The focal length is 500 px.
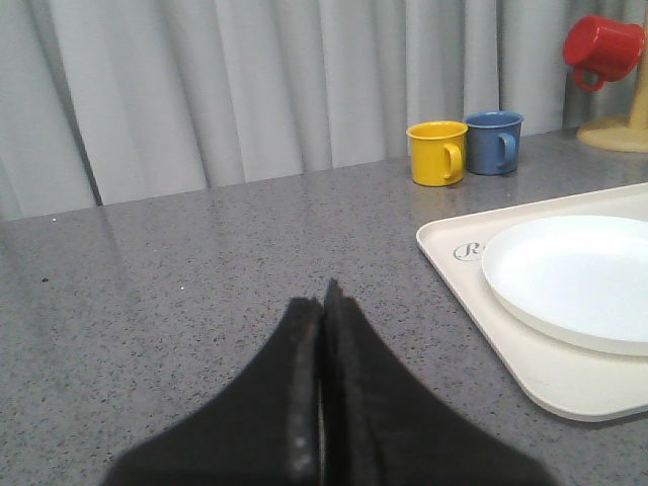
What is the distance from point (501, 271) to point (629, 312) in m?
0.097

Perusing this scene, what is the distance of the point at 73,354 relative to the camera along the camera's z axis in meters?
0.414

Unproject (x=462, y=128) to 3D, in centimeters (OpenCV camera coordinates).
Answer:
(17.7, -11.9, 64.3)

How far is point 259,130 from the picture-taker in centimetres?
72.3

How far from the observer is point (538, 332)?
365 mm

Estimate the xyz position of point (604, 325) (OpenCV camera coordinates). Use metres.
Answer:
(0.201, 0.075, 0.359)

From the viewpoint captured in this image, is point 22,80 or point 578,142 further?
point 578,142

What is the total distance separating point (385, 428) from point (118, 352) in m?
0.393

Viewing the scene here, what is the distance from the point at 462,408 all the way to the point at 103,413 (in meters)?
0.243

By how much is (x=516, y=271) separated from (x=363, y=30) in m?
0.419

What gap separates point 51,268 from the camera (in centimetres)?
56.6

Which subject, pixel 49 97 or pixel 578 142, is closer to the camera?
pixel 49 97

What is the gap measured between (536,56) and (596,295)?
472 millimetres

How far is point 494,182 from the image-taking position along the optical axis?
63.5 cm

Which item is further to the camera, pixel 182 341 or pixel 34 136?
pixel 34 136

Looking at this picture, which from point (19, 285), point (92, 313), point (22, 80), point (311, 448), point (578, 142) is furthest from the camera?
point (578, 142)

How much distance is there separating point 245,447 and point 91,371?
0.384 meters

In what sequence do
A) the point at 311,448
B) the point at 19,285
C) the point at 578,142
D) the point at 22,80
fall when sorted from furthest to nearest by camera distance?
1. the point at 578,142
2. the point at 22,80
3. the point at 19,285
4. the point at 311,448

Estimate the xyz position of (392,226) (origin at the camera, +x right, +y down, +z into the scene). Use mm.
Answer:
(76, 6, 557)

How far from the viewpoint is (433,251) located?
0.488m

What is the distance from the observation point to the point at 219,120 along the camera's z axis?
0.727m

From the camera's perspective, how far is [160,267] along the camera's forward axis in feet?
1.751

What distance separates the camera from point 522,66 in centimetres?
74.7
